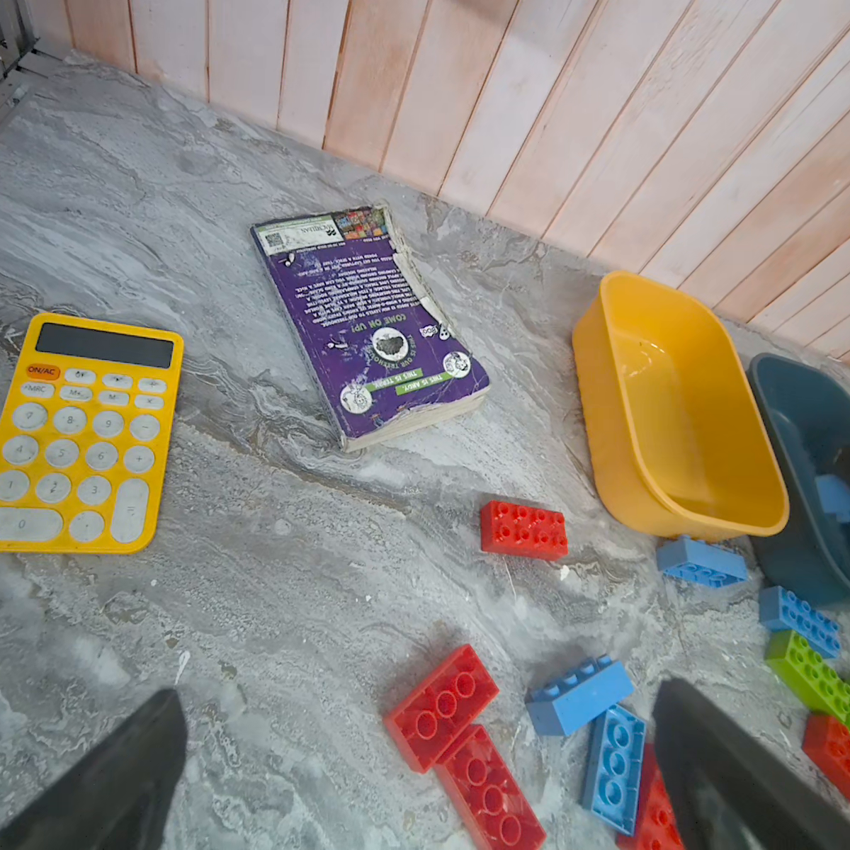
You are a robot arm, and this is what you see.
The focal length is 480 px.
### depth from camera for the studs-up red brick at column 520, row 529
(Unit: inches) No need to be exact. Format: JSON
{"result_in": 14}

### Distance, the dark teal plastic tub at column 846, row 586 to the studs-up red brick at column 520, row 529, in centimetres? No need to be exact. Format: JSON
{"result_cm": 28}

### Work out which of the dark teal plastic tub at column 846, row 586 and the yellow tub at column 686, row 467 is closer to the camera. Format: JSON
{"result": "dark teal plastic tub"}

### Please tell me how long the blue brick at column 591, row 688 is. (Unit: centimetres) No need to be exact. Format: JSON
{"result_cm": 7}

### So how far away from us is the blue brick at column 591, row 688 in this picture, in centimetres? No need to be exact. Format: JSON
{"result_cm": 31}

